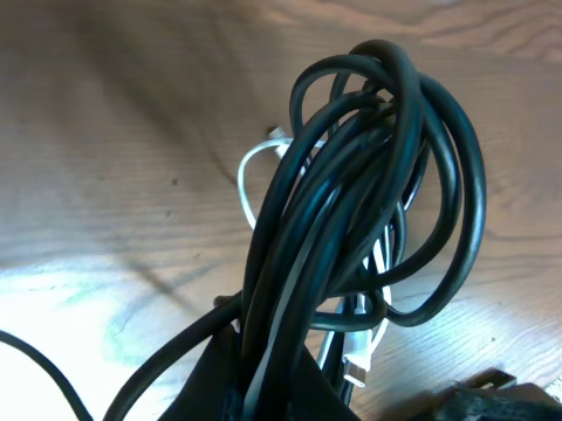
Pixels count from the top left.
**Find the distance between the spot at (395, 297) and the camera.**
About 38.6 centimetres.

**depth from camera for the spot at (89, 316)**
About 24.0 centimetres.

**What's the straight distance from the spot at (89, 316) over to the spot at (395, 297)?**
About 28.0 centimetres.

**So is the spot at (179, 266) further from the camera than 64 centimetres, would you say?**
No.

